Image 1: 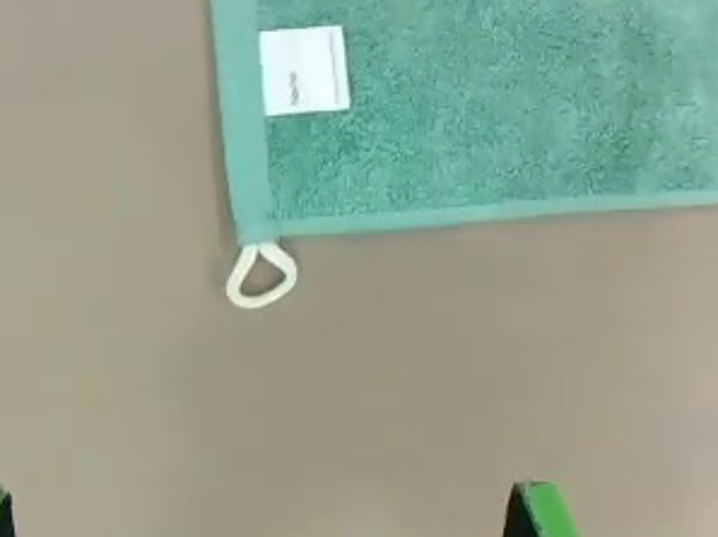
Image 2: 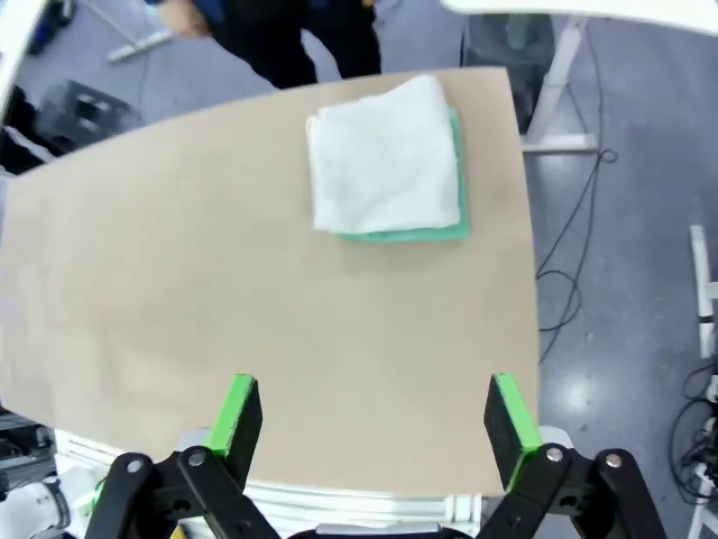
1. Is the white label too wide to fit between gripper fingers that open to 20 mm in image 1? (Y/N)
Y.
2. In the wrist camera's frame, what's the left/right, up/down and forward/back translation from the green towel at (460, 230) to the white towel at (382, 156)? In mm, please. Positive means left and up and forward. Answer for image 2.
(+96, +91, -5)
